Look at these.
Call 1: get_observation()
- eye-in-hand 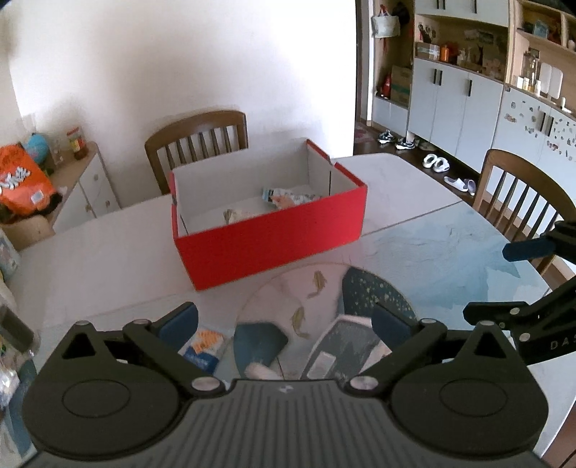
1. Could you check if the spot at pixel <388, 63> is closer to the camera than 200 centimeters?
No
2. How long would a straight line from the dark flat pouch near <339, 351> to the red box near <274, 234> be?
17.8 centimeters
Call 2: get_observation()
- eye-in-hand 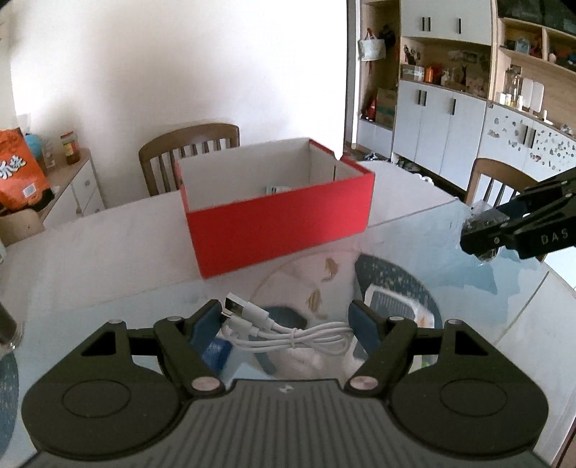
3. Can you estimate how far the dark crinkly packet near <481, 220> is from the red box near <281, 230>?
25.2 centimeters
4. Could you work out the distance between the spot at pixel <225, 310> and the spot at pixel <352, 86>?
332.7 centimeters
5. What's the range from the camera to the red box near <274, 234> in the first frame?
36.7 centimeters
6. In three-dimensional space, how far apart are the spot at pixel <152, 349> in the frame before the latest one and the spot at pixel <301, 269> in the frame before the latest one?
34.5 centimeters
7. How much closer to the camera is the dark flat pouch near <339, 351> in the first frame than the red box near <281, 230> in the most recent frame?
10.3 centimeters
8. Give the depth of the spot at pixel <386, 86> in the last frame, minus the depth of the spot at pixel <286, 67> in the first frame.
146.6 centimeters
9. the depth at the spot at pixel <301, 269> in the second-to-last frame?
41.1 centimeters
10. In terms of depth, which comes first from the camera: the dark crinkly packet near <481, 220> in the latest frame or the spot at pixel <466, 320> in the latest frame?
The dark crinkly packet near <481, 220> in the latest frame
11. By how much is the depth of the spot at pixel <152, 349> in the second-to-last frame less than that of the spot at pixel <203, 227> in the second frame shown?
24.3 centimeters
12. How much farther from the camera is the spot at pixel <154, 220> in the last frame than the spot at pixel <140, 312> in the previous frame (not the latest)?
13.2 centimeters
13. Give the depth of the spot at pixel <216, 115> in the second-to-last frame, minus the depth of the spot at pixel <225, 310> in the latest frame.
90.0 centimeters
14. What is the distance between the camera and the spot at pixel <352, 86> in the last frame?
275.9 centimeters
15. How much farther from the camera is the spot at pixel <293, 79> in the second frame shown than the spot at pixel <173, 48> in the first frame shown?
29.5 centimeters
